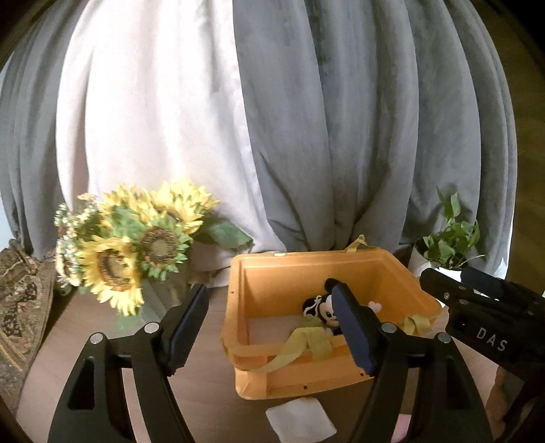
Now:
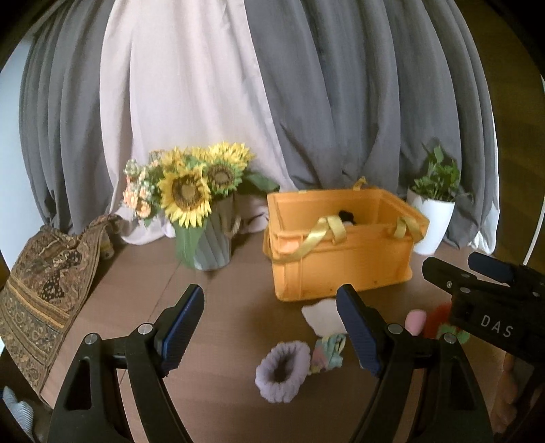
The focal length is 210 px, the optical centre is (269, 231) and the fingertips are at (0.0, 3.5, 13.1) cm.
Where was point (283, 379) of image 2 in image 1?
out of view
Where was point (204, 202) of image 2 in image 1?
[134, 288]
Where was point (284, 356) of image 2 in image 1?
out of view
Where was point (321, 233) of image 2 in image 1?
[294, 353]
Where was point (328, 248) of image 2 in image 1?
[304, 362]
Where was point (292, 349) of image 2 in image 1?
out of view
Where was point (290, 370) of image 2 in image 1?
out of view
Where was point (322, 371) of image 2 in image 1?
out of view
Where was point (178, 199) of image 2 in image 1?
[107, 275]
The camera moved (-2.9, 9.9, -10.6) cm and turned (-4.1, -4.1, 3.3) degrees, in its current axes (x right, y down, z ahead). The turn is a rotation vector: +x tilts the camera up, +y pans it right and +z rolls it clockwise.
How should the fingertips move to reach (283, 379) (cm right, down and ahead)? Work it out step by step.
Match in image 1: out of view, so can't triangulate
Estimated depth ≈ 20.6 cm
Right of the camera ≈ 1.6 cm
Down from the camera ≈ 17.7 cm
Offset = (right, down, depth) - fingertips = (1.6, 17.7, 20.6) - (0.0, 3.5, 13.1) = (1.6, 14.2, 7.5) cm
Would the fingertips close on that exact spot? no
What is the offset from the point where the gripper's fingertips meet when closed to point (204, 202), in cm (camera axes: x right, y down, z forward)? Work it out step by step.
Match in image 1: (134, 288)
Lens distortion: too large to triangulate
Estimated depth ≈ 31.0 cm
Right of the camera ≈ -10.1 cm
Down from the camera ≈ -4.5 cm
Offset = (right, down, depth) - fingertips = (-10.1, -4.5, 31.0) - (0.0, 3.5, 13.1) = (-10.1, -8.0, 17.9) cm
Would the fingertips close on that exact spot? no
